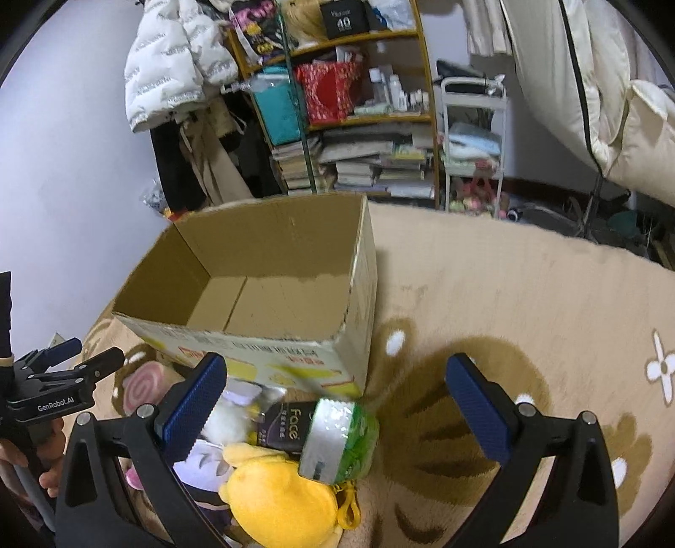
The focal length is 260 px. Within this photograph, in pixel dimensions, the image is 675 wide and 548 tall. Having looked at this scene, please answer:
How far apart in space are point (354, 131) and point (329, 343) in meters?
0.99

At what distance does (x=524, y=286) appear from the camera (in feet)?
0.79

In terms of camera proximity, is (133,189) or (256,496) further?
(133,189)

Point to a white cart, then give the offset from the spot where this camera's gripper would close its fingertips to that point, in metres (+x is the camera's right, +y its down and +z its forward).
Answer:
[473,138], offset (0.432, -0.484, 0.526)

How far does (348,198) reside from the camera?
0.731 ft

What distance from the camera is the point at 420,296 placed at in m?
0.27

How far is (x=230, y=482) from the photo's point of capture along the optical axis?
13.5cm

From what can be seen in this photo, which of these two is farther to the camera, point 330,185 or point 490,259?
point 330,185

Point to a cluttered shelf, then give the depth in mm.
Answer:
(345, 105), 803 mm

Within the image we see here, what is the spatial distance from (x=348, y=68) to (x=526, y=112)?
0.77 meters

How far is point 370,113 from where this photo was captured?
2.668 feet

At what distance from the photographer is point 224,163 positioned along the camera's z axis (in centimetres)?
99.8

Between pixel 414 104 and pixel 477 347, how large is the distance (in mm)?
909

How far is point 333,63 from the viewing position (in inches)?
26.32

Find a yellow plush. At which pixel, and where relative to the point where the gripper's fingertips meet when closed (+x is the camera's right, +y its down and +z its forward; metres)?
(283, 497), offset (-0.039, 0.116, 0.003)

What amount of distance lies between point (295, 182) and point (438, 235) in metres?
0.90

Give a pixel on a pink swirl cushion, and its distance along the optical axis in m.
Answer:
(141, 385), 0.203 m

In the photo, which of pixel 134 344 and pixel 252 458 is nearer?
pixel 252 458

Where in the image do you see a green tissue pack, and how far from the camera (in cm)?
(341, 438), 13.0 cm

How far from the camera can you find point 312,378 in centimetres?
18.0

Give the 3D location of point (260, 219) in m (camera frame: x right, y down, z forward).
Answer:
(-0.080, -0.063, 0.259)

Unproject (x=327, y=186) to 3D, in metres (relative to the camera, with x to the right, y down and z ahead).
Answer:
(-0.041, -0.400, 1.072)

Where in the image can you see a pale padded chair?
[611,105]
